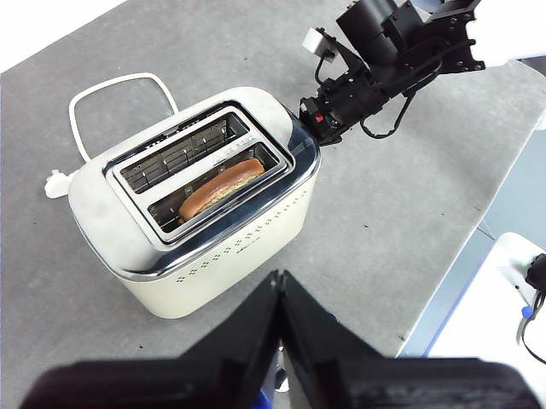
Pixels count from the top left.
At which pixel can you see the toaster, and how far away, in centimeters? -> (230, 234), 37.1 cm
